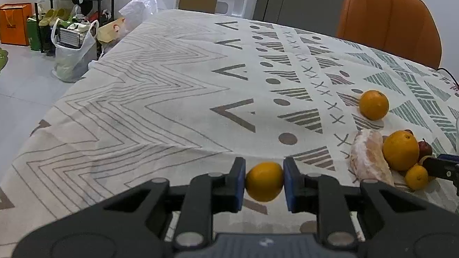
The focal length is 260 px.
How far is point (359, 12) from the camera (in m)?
0.69
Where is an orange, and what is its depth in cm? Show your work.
Pixel: (373, 103)
Endpoints: (365, 117), (382, 92)
Apparent size = √((382 - 365)² + (117 - 92)²) = 30 px
Actual size ≈ 3.7 cm
Depth = focal length × actual size / apparent size = 260 × 3.7 / 30 = 32.1 cm
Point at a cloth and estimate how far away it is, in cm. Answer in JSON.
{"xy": [193, 92], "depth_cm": 26.0}
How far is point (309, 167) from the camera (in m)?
0.22
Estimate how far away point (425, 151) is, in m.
0.25
